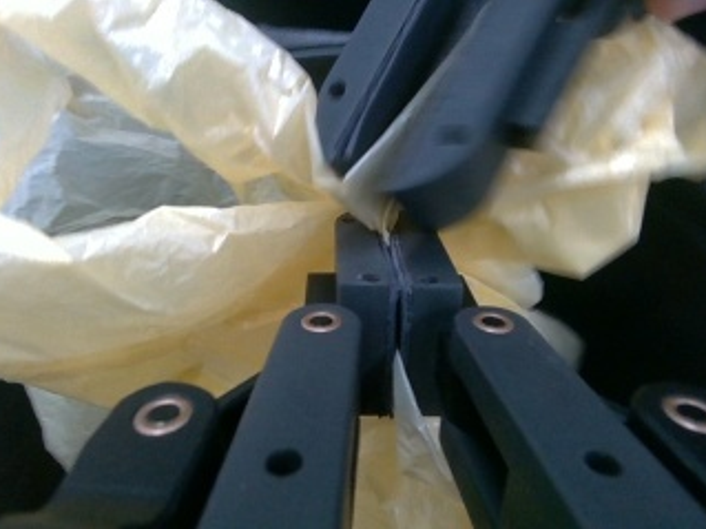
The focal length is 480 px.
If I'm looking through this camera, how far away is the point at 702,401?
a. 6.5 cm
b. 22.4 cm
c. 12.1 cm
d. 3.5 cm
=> a
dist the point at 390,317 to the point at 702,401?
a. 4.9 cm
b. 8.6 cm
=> a
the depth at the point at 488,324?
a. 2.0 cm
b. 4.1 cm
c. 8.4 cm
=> c
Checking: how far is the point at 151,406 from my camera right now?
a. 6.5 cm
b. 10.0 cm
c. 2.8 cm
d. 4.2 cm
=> a
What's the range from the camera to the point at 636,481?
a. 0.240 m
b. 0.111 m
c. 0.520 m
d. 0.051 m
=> d
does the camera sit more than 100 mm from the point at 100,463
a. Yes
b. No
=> b
